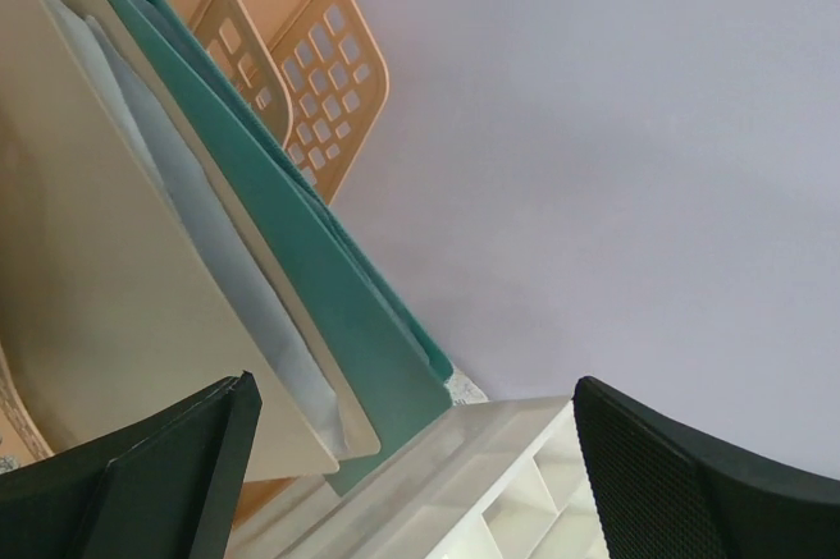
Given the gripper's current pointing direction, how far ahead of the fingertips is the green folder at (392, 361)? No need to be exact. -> around 2 inches
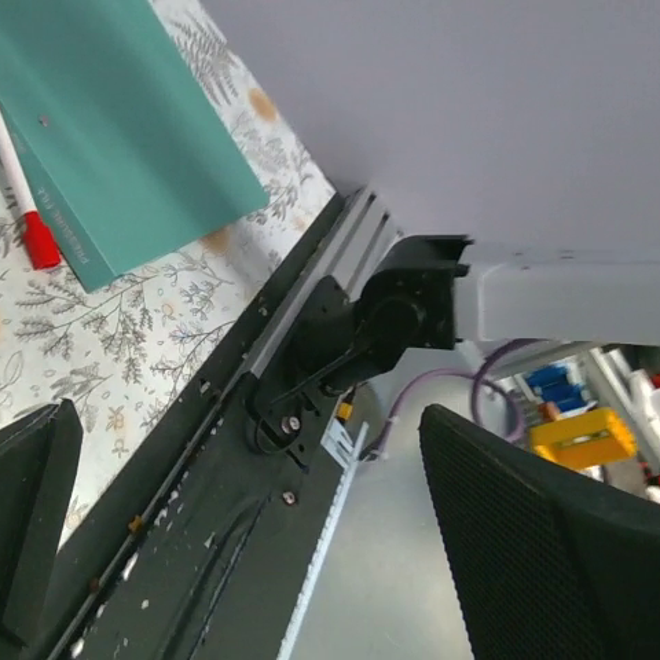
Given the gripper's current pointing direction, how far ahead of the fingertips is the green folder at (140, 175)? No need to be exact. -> around 11 inches
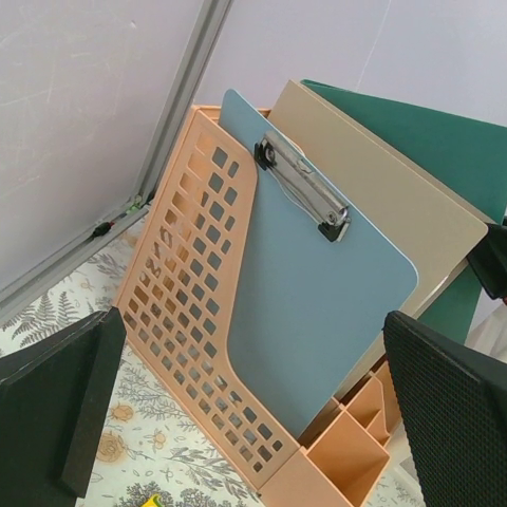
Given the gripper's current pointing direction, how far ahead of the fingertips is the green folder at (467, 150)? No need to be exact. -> around 10 inches
